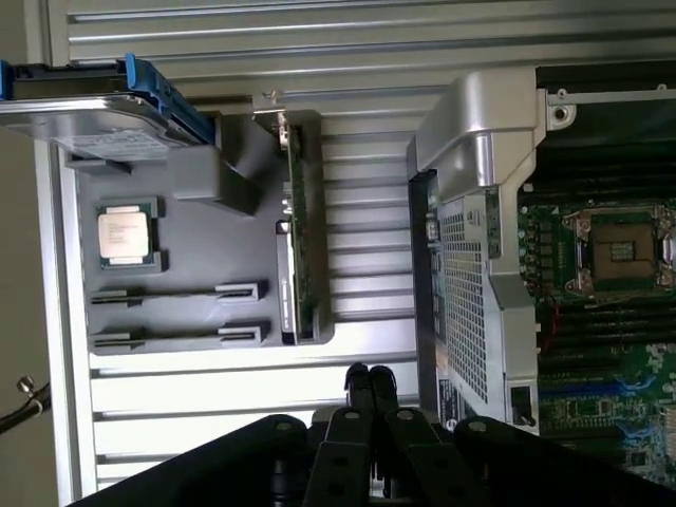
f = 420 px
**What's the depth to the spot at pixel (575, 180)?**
353 millimetres

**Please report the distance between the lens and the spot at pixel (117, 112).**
226 millimetres

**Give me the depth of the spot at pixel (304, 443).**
100 millimetres

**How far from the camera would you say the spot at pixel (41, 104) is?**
217 millimetres

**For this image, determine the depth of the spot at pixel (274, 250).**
361 millimetres

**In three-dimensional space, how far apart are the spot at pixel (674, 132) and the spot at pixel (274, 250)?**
331 millimetres

